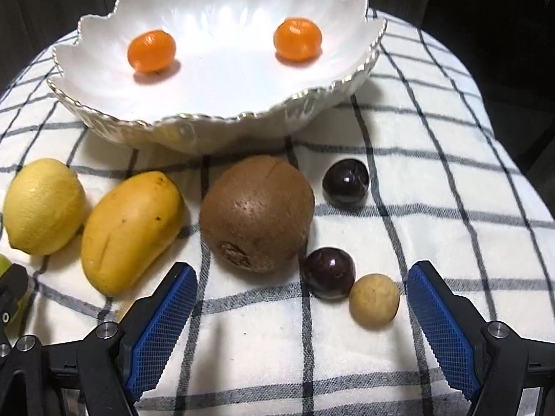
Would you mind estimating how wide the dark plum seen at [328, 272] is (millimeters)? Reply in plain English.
The real-world width of the dark plum seen at [328, 272] is close to 26 millimeters.

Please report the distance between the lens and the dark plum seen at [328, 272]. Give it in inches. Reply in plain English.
The dark plum seen at [328, 272] appears at a camera distance of 5.9 inches.

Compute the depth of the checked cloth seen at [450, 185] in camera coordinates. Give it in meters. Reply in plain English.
The camera is separated from the checked cloth seen at [450, 185] by 0.216 meters.

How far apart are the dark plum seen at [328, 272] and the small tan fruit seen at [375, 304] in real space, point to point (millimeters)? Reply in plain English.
Straight-line distance, the dark plum seen at [328, 272] to the small tan fruit seen at [375, 304]: 28 millimeters.

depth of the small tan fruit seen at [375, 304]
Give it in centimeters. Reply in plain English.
The distance between the lens and the small tan fruit seen at [375, 304] is 14.1 centimeters.

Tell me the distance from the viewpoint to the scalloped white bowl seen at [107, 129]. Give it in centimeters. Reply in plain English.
The distance between the lens and the scalloped white bowl seen at [107, 129] is 15.7 centimeters.

